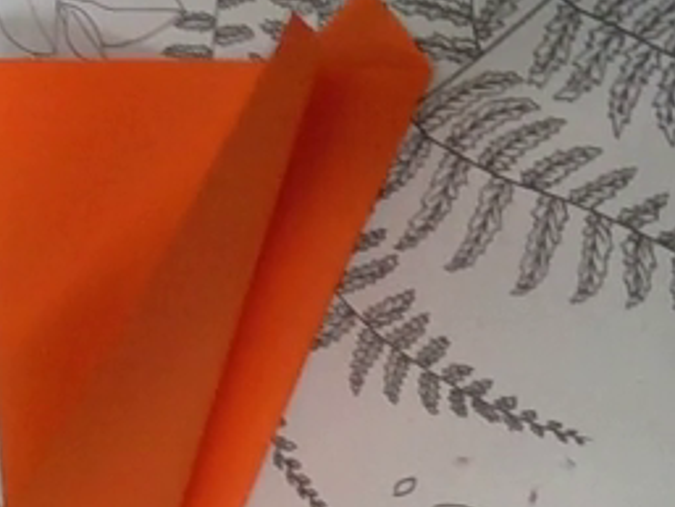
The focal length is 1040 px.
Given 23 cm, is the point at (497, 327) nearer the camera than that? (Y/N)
Y.
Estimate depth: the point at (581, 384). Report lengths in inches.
Approx. 5.4 in.
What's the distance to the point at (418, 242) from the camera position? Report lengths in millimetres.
Approx. 145 mm.
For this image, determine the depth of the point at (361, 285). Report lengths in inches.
Approx. 5.9 in.
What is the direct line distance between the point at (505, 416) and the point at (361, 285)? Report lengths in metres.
Approx. 0.028 m.
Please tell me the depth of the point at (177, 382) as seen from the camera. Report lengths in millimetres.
Approx. 142 mm.
